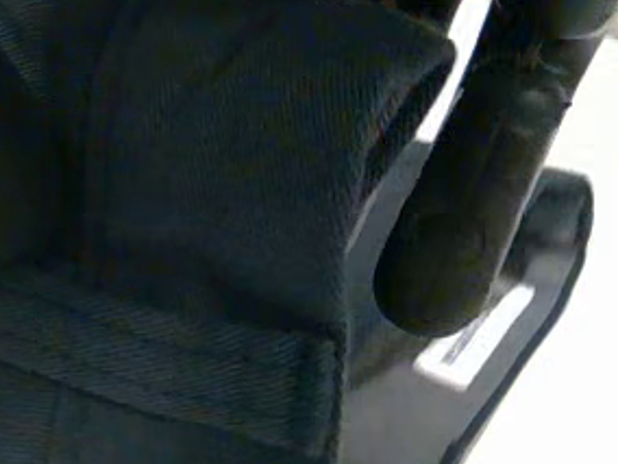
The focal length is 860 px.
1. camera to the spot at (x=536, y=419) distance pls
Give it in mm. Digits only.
258
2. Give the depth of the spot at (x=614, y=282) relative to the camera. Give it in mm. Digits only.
340
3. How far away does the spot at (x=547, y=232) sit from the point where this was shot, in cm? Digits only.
31.8
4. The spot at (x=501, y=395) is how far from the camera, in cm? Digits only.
26.3
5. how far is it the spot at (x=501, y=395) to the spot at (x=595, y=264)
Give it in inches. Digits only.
4.2
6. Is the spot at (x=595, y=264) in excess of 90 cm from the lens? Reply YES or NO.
NO
